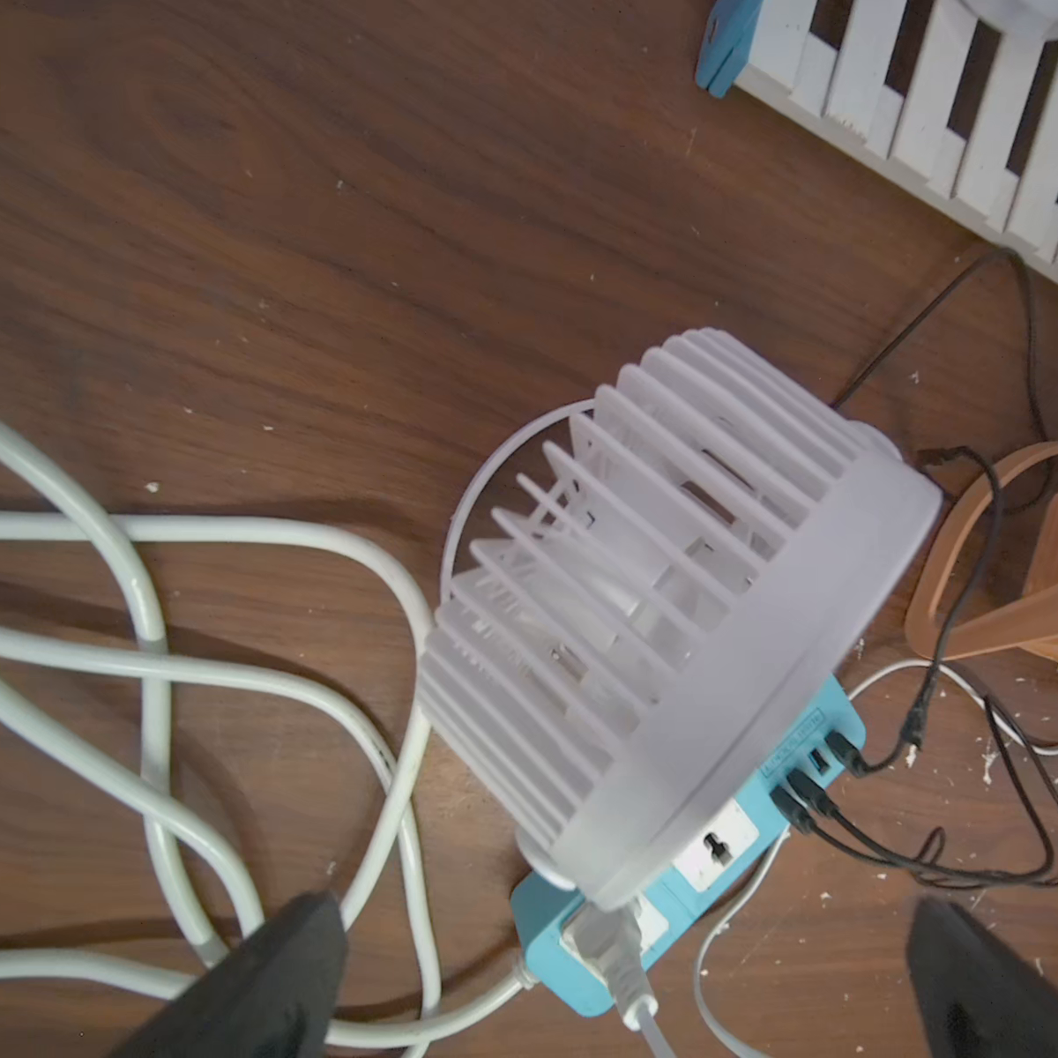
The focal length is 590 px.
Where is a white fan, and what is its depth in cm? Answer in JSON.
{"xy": [640, 637], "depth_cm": 12.1}
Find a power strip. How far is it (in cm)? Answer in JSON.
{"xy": [746, 828], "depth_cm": 24.2}
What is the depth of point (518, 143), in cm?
20.6
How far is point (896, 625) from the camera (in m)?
0.298
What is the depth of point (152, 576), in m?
0.185
